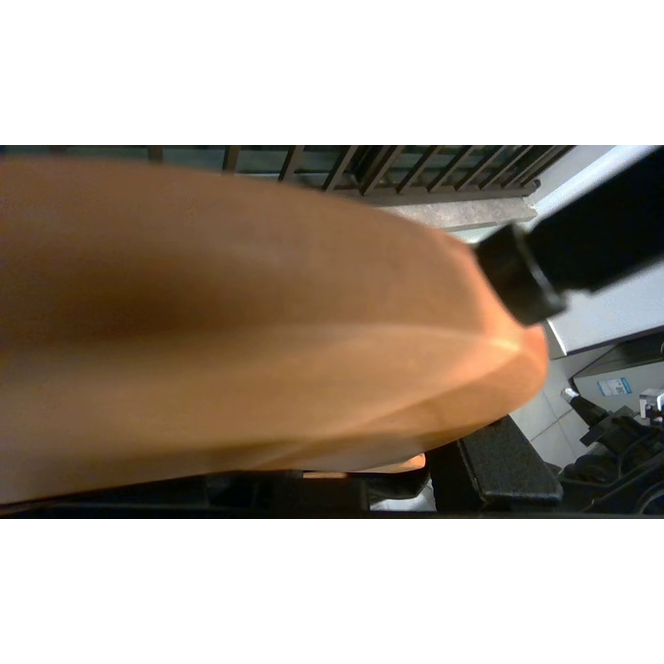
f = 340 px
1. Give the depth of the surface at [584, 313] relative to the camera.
Around 135 centimeters
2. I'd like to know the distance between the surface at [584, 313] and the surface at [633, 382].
Around 31 centimeters
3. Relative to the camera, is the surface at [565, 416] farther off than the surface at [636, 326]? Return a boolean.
True
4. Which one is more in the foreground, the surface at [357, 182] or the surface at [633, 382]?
The surface at [357, 182]
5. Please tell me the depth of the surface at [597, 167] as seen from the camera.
Around 115 centimeters
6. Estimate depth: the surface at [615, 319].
Around 128 centimeters
